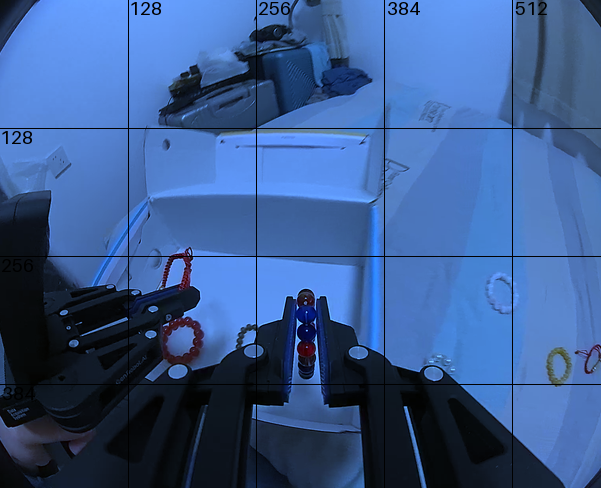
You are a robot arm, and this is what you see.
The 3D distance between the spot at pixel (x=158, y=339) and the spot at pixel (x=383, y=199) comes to 44.3 centimetres.
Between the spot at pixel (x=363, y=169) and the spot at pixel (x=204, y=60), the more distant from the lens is the spot at pixel (x=204, y=60).
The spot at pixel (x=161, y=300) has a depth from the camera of 15.0 centimetres.
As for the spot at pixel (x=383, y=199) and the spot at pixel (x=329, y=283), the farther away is the spot at pixel (x=383, y=199).
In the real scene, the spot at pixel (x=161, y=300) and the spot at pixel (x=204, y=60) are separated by 91.8 centimetres, point to point.
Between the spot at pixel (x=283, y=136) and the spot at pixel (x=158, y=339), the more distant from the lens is the spot at pixel (x=283, y=136).
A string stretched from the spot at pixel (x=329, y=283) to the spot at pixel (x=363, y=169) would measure 26.1 centimetres.
